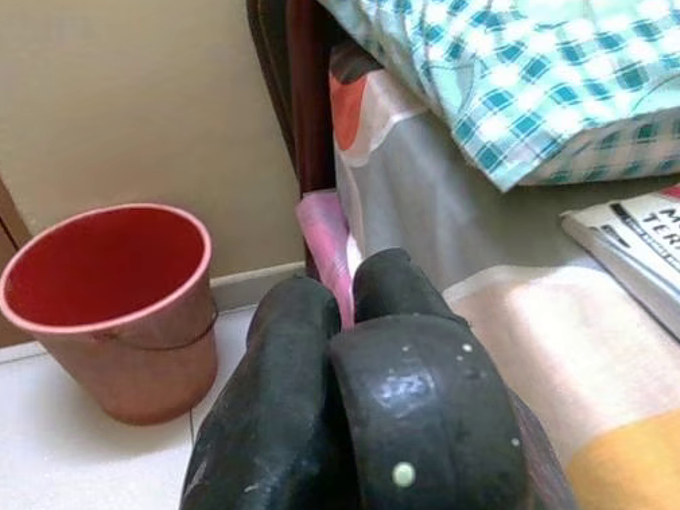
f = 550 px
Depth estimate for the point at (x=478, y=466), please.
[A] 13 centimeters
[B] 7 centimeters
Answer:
B
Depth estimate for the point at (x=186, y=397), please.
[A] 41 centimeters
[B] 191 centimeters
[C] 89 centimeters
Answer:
C
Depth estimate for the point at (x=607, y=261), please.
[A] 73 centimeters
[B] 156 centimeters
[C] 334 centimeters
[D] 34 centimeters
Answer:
D
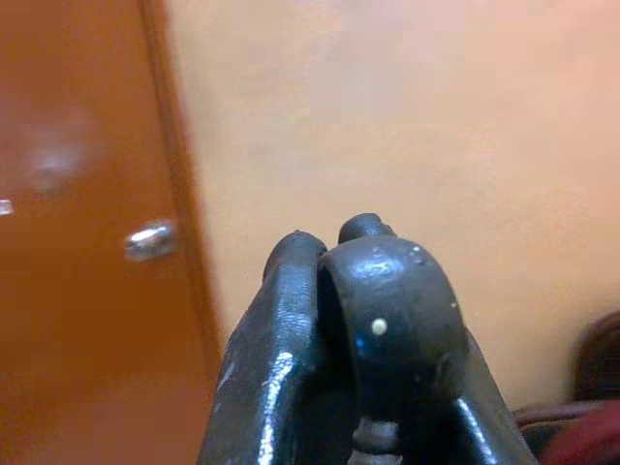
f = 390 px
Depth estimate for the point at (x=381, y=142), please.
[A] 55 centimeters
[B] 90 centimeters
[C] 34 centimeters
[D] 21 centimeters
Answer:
A
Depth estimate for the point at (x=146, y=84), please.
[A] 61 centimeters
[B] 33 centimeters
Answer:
A
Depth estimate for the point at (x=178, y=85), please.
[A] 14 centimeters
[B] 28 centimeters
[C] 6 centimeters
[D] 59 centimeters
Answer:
D
